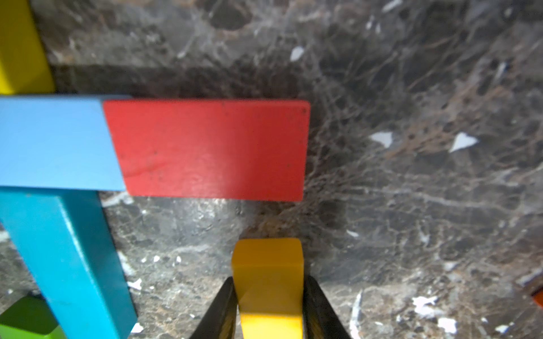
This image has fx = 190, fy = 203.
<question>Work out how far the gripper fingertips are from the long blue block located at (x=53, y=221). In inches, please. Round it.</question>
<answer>4 inches.</answer>
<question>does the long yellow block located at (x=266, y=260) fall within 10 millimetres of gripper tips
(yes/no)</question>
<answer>No</answer>
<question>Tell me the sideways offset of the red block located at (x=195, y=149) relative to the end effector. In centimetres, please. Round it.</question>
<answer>Roughly 2 centimetres left.</answer>
